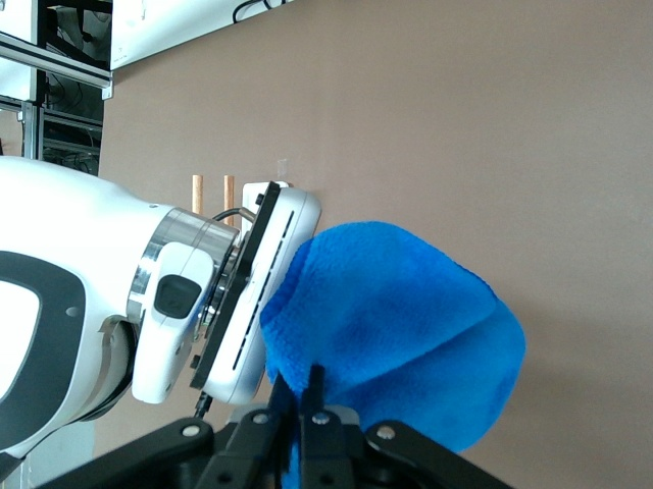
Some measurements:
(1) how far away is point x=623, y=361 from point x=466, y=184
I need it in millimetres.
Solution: 253 millimetres.
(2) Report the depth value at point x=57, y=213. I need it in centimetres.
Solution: 18.7 centimetres.
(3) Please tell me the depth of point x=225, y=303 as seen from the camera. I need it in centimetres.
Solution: 16.5 centimetres.
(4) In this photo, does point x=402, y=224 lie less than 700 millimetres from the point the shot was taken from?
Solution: Yep.
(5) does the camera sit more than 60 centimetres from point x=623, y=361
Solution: Nope.
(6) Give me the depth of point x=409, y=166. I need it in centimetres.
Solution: 54.4 centimetres.
